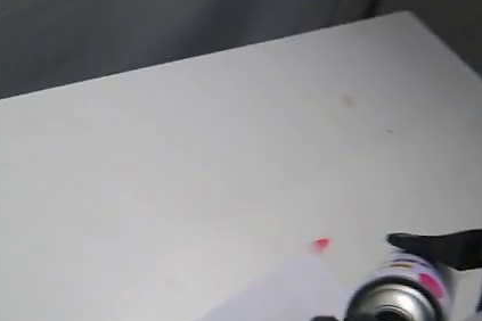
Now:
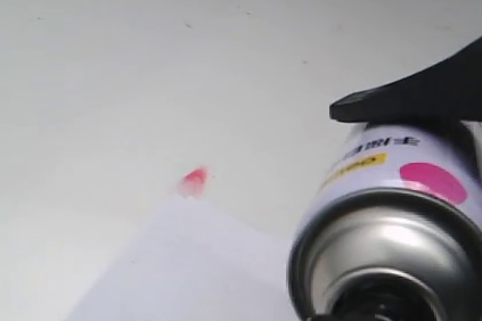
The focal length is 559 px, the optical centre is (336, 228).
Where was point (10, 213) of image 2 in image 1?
[223, 236]
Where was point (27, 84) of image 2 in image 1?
[252, 166]
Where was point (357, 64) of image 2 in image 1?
[451, 206]
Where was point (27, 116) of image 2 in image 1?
[247, 185]
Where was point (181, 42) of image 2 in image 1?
[344, 163]
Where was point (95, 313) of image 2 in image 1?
[248, 304]
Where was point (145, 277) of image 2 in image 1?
[279, 294]
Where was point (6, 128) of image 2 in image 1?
[235, 188]
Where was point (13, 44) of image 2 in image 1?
[252, 141]
